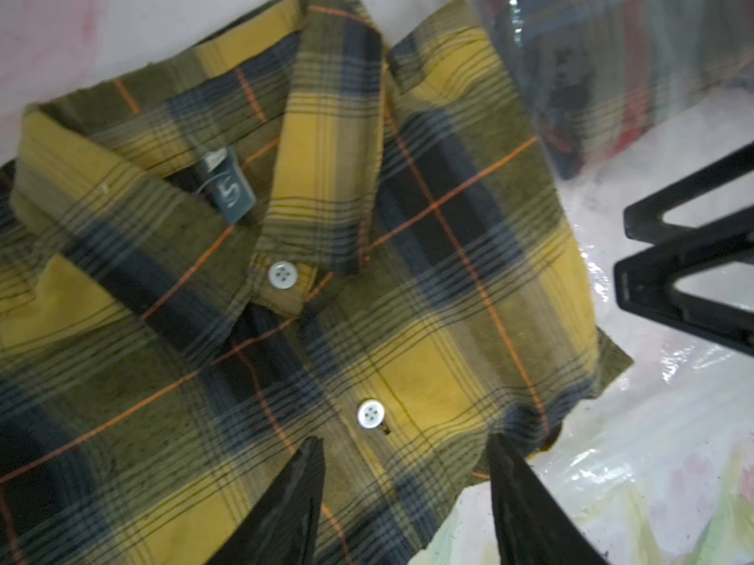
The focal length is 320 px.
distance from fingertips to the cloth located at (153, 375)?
Approximately 117 millimeters.
